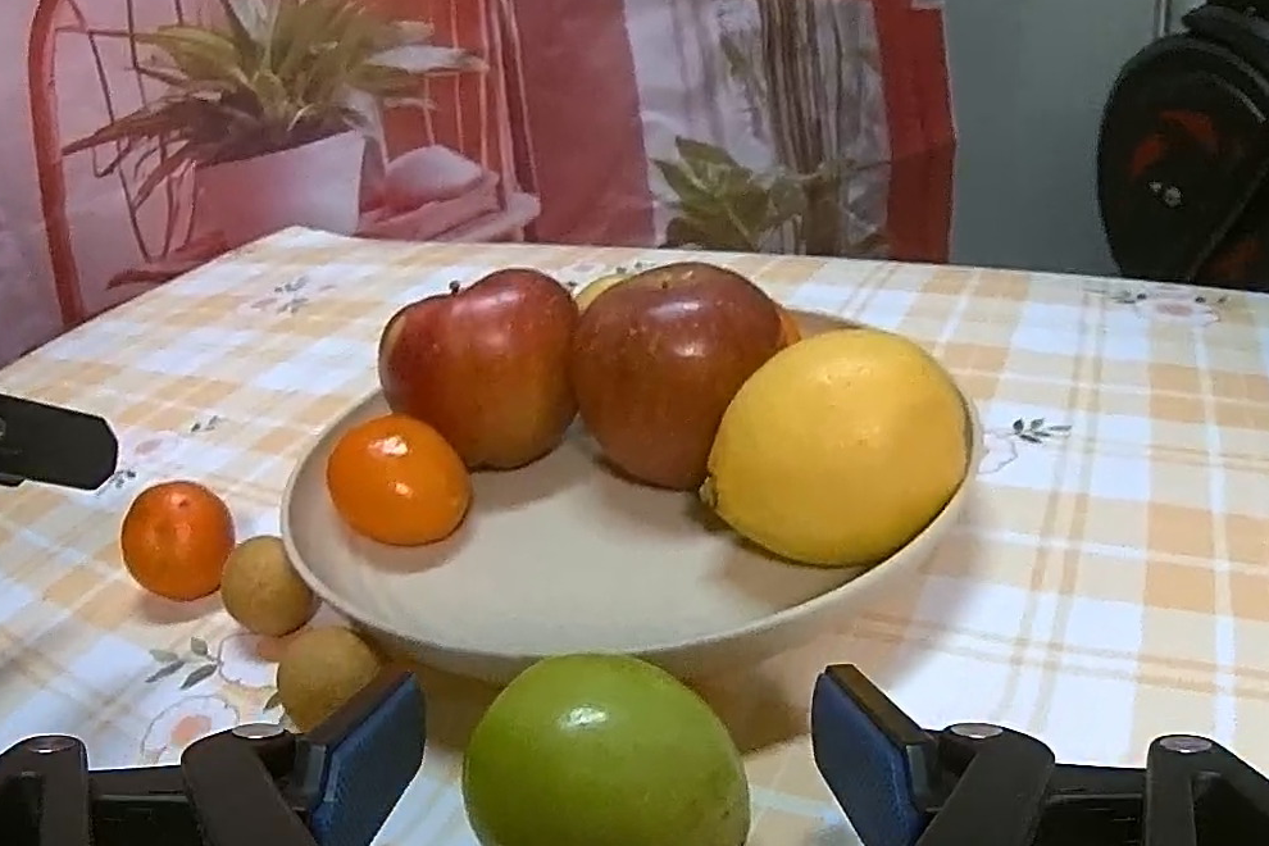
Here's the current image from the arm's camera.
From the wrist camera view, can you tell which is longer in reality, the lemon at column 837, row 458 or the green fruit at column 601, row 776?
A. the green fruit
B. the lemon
B.
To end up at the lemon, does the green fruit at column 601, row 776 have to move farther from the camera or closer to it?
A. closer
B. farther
B.
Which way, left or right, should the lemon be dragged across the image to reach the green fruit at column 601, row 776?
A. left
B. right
A.
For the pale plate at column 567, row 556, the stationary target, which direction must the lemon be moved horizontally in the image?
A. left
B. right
A.
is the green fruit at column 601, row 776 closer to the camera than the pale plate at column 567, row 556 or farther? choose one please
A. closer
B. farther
A.
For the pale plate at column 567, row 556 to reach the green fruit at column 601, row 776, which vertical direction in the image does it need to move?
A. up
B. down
B.
